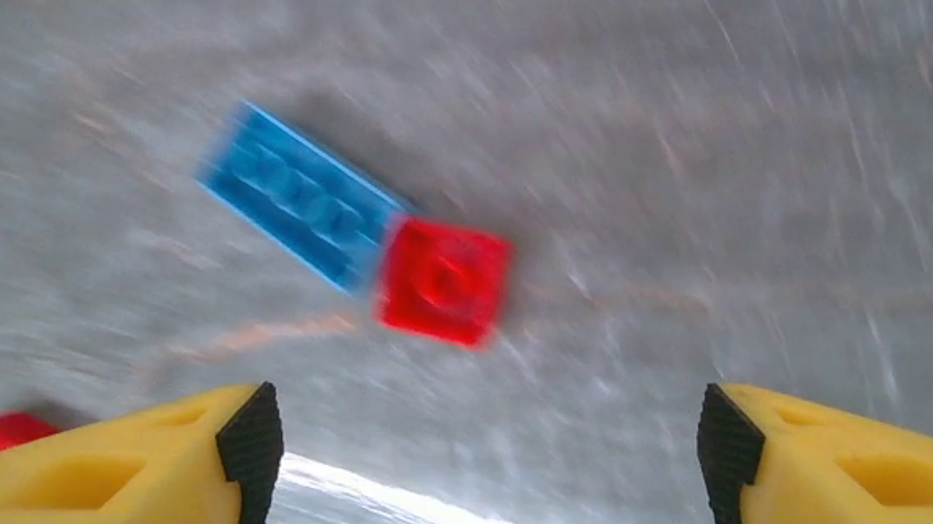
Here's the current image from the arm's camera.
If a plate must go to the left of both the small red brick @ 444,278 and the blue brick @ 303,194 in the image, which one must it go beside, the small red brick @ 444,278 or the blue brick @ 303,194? the blue brick
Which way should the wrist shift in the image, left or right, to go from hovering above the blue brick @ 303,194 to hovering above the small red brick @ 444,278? right
